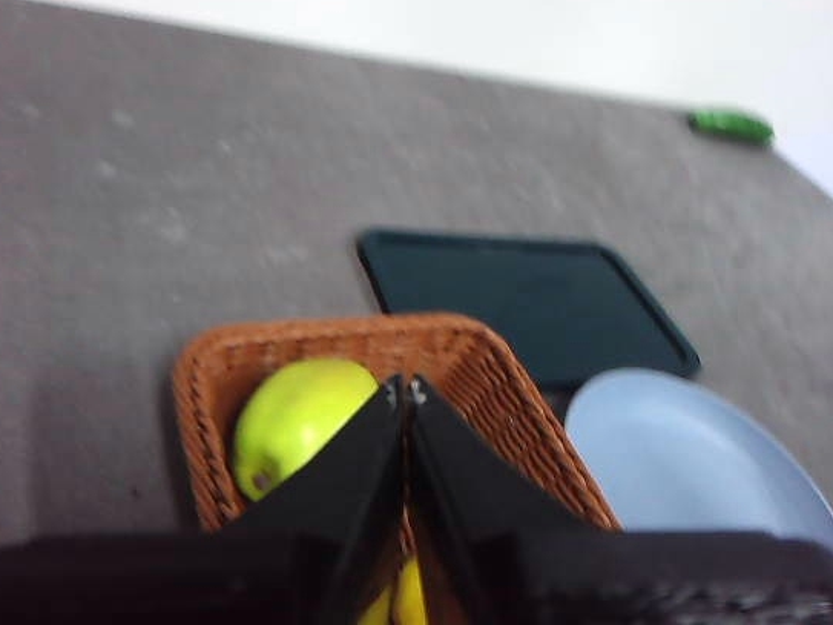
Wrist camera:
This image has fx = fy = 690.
- The gripper should point straight at the green apple at [304, 403]. How far must it move in each in-plane direction in inches? Round it. Write numbers in words.
- Left by two inches / down by four inches
- if the hand moves 10 inches straight ahead, does it still fall short of the green apple at [304, 403]
True or false?
- False
- Is it a move to the right to line the TCP up with the brown wicker basket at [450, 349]? True or false?
- True
- How far should I advance the hand so its fingertips are level with the brown wicker basket in inches? Round it. Write numbers in words.
- Ten inches
